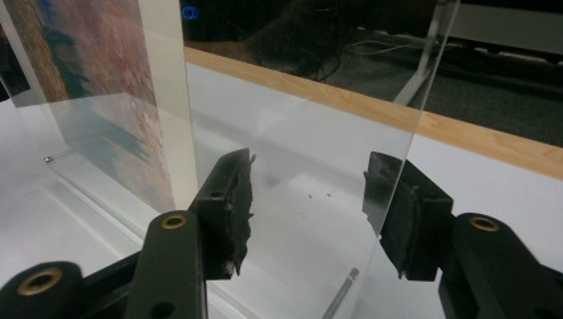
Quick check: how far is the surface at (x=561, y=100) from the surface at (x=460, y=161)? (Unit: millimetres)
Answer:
1653 mm
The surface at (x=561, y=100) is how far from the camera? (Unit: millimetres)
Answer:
1416 mm
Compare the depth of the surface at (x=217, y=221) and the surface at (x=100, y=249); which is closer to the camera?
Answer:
the surface at (x=217, y=221)
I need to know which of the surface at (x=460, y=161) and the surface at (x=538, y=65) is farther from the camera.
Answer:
the surface at (x=538, y=65)
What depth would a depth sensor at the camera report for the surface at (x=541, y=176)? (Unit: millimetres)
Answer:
285 mm
